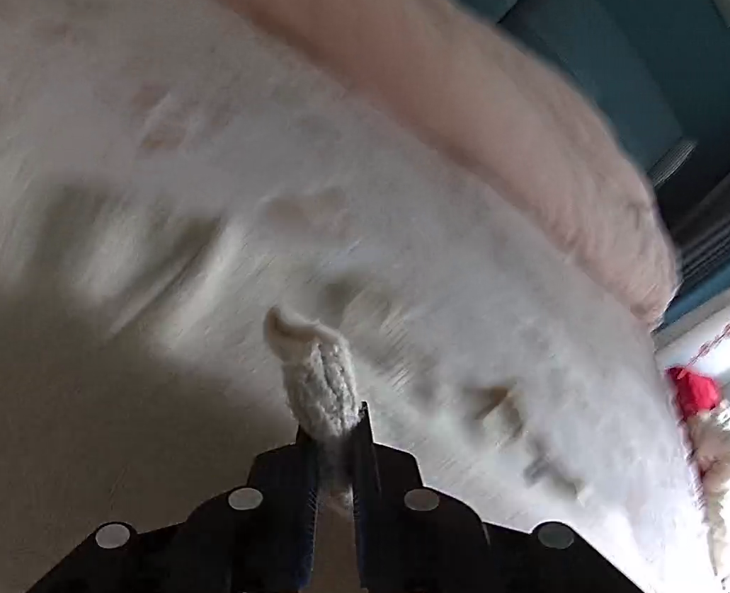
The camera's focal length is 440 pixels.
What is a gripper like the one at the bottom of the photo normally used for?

It is used to grasp and move objects.

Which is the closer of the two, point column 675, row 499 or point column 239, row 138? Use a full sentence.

Weighing point column 675, row 499 against point column 239, row 138 for camera distance, the nearer is point column 239, row 138.

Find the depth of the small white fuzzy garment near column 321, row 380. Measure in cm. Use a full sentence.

The camera is separated from the small white fuzzy garment near column 321, row 380 by 11.0 cm.

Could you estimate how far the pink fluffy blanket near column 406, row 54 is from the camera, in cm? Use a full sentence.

The pink fluffy blanket near column 406, row 54 has a depth from the camera of 53.2 cm.

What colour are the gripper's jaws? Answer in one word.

Black

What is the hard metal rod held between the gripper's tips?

It's soft, fuzzy fabric, not a metal rod.

